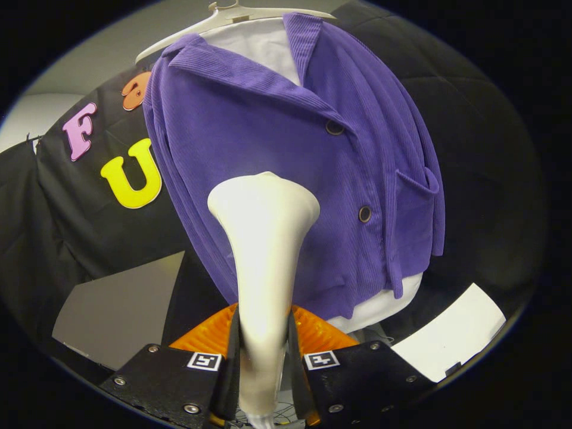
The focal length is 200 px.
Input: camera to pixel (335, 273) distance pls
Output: Depth: 24.2 cm.
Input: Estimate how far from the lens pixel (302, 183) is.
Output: Pixel (302, 183) sits about 21.4 cm away.
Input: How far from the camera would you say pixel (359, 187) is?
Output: 21.5 cm or so.
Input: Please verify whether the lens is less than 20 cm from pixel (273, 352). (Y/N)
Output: Y
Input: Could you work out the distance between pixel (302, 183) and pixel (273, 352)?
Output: They're about 18.5 cm apart.
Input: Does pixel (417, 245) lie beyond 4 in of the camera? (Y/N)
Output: Y
